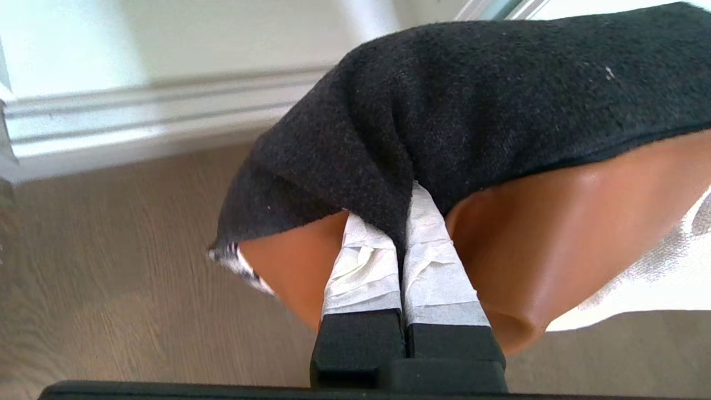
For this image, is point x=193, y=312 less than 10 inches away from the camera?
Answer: no
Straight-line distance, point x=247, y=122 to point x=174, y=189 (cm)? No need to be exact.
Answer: 17 centimetres
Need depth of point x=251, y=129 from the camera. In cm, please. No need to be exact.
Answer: 64 centimetres
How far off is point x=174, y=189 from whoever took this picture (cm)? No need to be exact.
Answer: 61 centimetres
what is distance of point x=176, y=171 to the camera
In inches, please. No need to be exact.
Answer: 24 inches
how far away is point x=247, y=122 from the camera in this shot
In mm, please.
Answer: 625 millimetres
